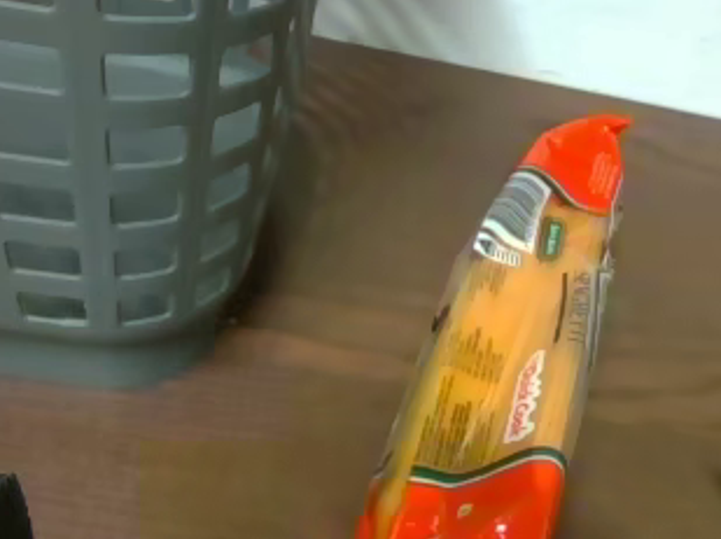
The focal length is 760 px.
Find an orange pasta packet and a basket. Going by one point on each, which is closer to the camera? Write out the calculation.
Orange pasta packet: pixel (467, 486), depth ~ 22.6 cm
Basket: pixel (1, 17), depth ~ 17.7 cm
Compare the depths: 17.7 < 22.6
Answer: basket
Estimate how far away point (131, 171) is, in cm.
21.3
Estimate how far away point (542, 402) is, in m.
0.25
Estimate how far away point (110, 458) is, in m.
0.27
